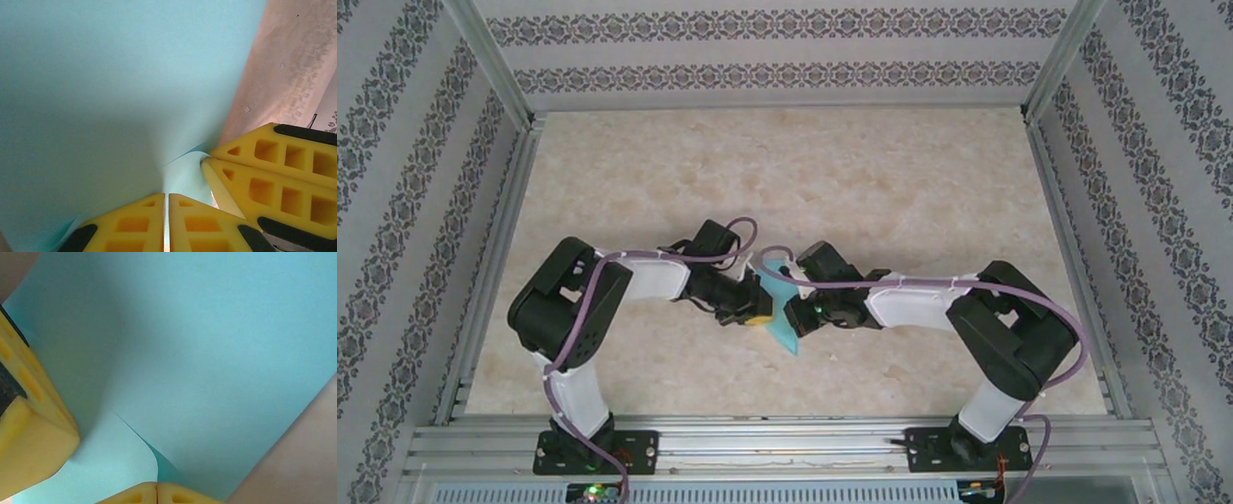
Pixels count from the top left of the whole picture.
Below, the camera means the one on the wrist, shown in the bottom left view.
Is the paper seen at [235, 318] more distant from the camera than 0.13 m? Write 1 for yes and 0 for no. 0
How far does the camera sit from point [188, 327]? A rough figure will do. 0.09 m.
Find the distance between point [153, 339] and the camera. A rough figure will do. 0.10 m.
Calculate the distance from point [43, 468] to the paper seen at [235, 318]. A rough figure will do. 0.07 m.
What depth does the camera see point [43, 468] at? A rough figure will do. 0.09 m.
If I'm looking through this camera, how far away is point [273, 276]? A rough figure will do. 0.09 m.
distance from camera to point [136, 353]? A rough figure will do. 0.10 m.
